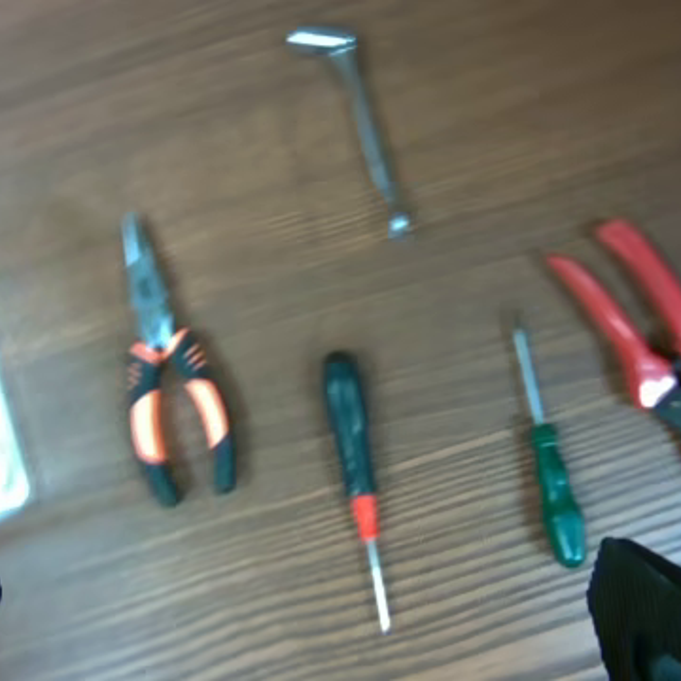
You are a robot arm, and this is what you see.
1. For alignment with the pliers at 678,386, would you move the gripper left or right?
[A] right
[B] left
[A]
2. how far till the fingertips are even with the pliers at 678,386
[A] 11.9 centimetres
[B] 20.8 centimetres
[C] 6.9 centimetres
[B]
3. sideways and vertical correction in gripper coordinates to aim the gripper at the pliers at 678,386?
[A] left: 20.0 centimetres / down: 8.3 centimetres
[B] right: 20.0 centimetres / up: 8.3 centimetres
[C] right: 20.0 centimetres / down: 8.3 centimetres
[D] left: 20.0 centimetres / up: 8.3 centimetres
[C]
